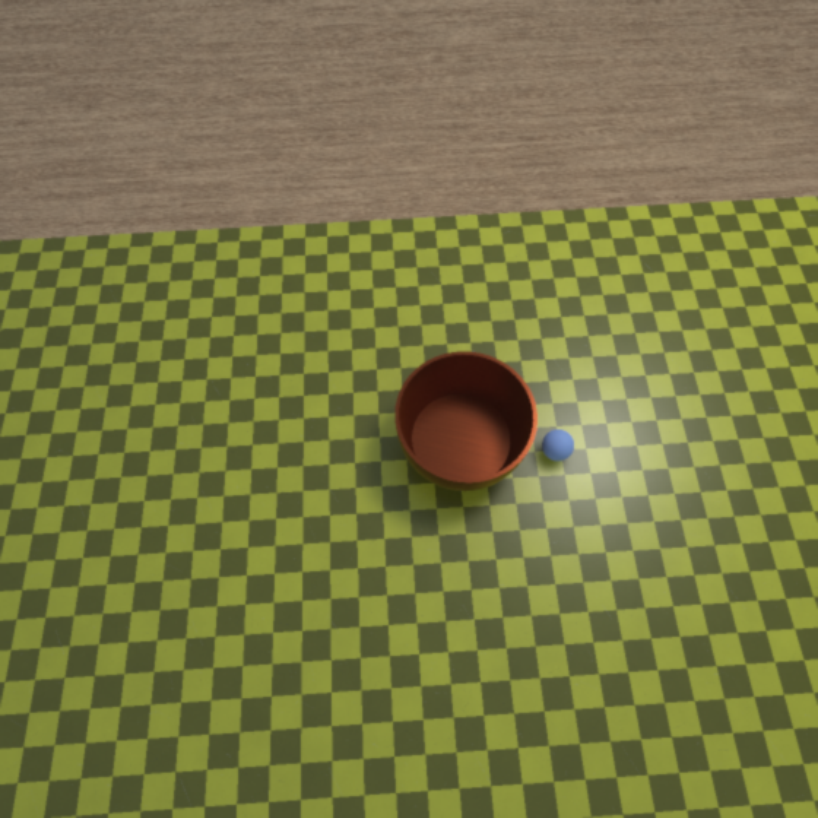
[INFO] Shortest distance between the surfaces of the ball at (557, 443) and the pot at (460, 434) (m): 0.024
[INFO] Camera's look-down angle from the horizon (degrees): 66
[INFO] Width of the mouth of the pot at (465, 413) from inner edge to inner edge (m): 0.158
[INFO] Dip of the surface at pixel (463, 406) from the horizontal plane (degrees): 0
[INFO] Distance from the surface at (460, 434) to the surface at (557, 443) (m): 0.123
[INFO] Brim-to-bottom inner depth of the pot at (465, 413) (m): 0.081
